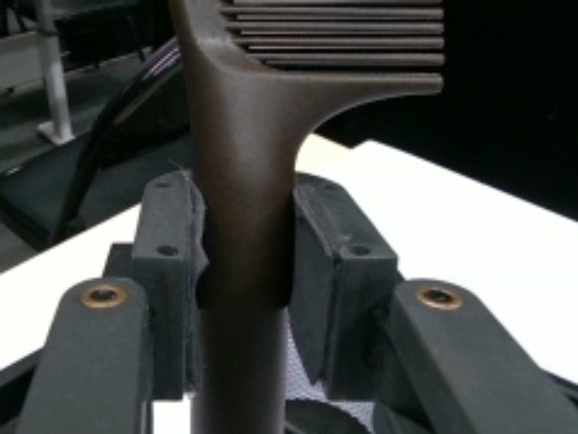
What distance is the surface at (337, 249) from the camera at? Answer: ~0.082 meters
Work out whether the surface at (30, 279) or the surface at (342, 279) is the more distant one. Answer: The surface at (30, 279)
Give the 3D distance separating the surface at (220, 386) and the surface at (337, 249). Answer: ~0.040 meters
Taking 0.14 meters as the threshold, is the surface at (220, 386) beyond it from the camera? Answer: No
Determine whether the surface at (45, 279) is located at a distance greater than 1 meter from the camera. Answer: No
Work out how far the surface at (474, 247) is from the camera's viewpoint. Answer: ~0.467 meters
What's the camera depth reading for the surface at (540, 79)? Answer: ~1.122 meters
